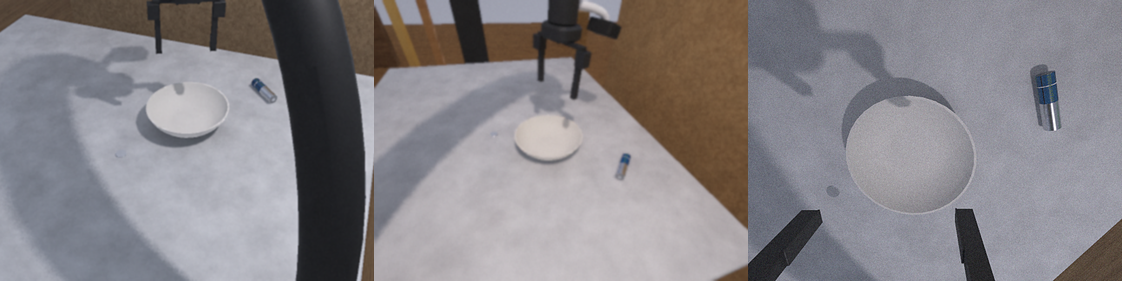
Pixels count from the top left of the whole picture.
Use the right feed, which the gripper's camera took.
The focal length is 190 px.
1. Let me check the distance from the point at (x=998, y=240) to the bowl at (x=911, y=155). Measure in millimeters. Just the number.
217
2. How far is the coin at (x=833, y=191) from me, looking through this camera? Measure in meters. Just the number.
0.292
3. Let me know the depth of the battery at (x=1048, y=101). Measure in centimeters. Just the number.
22.0
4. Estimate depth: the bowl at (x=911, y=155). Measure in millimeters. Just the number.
266
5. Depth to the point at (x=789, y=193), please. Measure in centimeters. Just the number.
29.8
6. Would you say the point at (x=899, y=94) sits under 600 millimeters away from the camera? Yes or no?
Yes.
